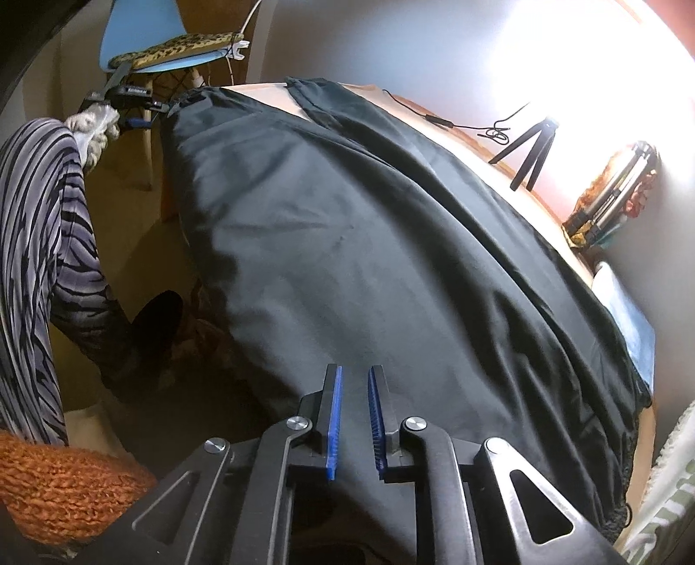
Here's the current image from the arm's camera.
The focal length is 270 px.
Looking at the black pants located at [369, 243] and the small black tripod located at [535, 151], the camera sits closer to the black pants.
The straight-line distance between the small black tripod located at [535, 151] and the black pants located at [369, 243] is 40.1 centimetres.
The distance from the camera to the point at [417, 387] is 14.6 centimetres.
Of the point at [216, 390] and the point at [337, 299], the camera is closer to the point at [337, 299].
The point at [543, 202] is more remote from the camera than the point at [156, 438] by 12.3 centimetres.
As the crow flies, the point at [337, 299] to the point at [417, 387] is 7.0 centimetres.
